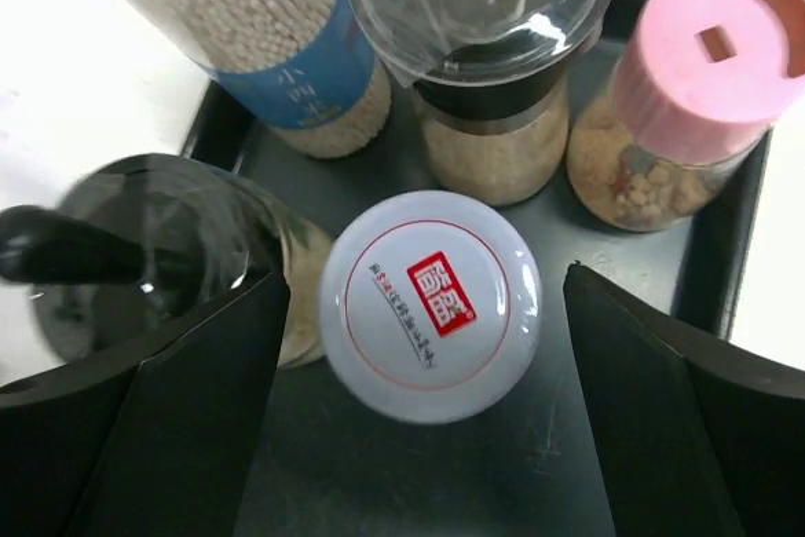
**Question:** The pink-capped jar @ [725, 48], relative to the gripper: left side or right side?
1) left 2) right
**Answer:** 2)

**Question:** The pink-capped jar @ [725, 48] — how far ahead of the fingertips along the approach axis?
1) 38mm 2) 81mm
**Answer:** 1)

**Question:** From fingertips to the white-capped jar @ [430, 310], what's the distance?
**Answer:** 10mm

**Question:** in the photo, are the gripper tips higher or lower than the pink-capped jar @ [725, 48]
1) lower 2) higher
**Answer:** 1)

